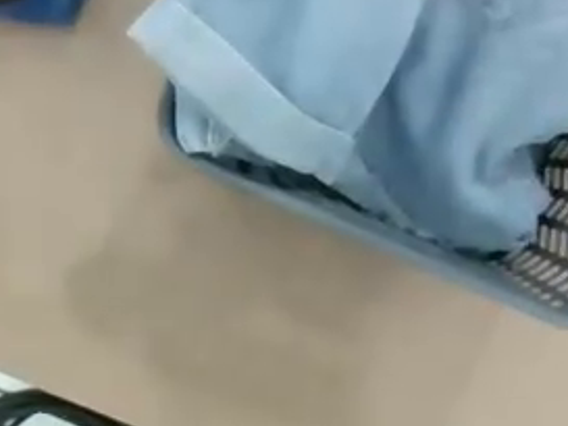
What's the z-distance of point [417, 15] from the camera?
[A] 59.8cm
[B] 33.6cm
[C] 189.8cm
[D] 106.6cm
B
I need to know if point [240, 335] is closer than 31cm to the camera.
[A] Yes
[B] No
B
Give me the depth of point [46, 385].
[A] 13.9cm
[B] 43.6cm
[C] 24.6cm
B
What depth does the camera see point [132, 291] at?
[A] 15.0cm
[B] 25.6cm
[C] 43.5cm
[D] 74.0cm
C
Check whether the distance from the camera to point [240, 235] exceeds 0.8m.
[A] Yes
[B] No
B
